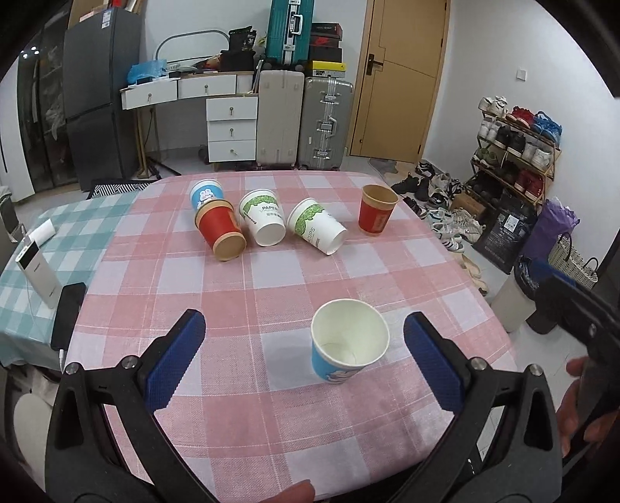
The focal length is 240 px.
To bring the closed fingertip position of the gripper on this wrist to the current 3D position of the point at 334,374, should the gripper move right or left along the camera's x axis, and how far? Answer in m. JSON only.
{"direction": "right", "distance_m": 0.031}

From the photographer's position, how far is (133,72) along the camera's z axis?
1068mm

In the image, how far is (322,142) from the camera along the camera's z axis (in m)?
1.61

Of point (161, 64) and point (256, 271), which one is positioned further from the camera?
point (161, 64)

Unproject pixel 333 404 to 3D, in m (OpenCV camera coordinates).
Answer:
(0.033, 0.176, 0.217)

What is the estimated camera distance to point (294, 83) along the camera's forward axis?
131.9 cm

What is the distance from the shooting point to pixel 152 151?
172.9cm

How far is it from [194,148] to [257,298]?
2.04m

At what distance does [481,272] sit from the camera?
3.608 feet

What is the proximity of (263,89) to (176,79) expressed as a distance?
1.955 feet

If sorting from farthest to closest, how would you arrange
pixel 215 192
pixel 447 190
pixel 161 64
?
pixel 447 190 > pixel 161 64 > pixel 215 192

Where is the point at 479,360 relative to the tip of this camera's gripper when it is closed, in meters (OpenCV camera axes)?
(0.066, 0.009, -0.067)

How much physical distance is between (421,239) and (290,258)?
0.29 meters

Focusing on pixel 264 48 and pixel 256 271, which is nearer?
pixel 256 271

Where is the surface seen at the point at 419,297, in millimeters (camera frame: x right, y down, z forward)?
(188, 87, 349)

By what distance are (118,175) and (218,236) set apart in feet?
5.76

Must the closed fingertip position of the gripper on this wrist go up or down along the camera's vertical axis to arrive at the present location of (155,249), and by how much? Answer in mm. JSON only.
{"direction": "up", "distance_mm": 24}

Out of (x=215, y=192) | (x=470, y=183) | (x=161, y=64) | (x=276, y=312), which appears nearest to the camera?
(x=276, y=312)

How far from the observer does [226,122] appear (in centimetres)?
141.7

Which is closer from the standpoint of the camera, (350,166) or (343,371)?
(343,371)

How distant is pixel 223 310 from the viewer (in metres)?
0.30

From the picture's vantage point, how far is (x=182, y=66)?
1.21 m

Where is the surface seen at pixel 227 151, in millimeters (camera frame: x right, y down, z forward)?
(-548, -661, 1562)

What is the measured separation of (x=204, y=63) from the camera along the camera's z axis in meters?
1.25

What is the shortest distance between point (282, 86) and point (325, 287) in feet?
4.83

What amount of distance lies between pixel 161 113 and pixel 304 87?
1.25 meters

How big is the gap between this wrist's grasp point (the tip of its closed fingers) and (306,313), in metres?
0.19
